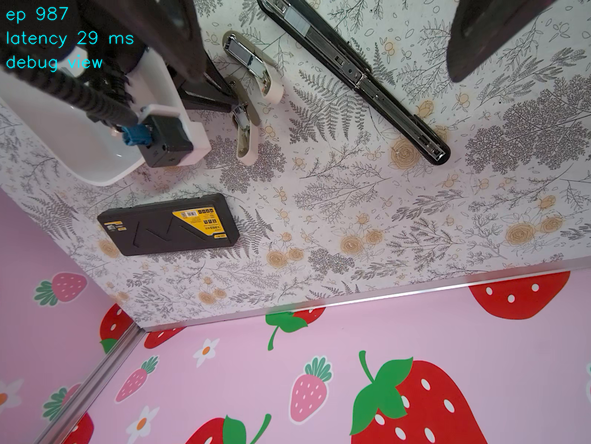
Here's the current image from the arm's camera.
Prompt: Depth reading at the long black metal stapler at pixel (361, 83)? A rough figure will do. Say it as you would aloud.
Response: twenty-seven centimetres

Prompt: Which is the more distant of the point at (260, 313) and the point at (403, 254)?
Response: the point at (260, 313)

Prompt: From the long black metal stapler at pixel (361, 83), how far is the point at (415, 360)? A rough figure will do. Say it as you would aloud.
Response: forty centimetres

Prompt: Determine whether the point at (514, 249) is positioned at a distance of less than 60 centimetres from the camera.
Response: yes

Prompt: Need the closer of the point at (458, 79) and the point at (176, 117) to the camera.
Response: the point at (458, 79)

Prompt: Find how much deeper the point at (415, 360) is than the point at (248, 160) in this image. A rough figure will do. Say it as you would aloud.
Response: eight centimetres

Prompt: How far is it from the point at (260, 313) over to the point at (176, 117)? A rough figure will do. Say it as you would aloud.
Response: forty-seven centimetres

